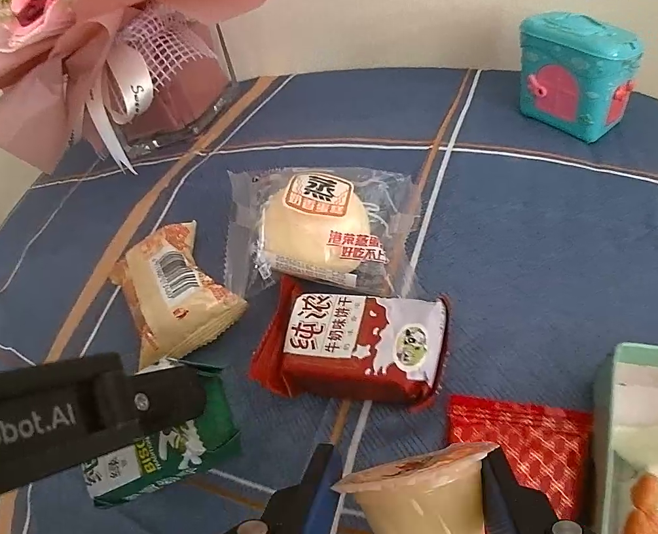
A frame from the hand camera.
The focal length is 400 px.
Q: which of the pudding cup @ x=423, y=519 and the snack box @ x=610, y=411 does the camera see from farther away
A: the snack box
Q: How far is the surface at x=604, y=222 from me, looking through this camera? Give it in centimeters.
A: approximately 18.8cm
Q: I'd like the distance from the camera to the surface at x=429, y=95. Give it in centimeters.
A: approximately 31.9cm
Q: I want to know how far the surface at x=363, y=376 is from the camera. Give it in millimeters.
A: approximately 146mm
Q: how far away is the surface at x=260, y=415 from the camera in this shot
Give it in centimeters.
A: approximately 17.1cm
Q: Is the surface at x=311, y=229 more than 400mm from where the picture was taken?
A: no
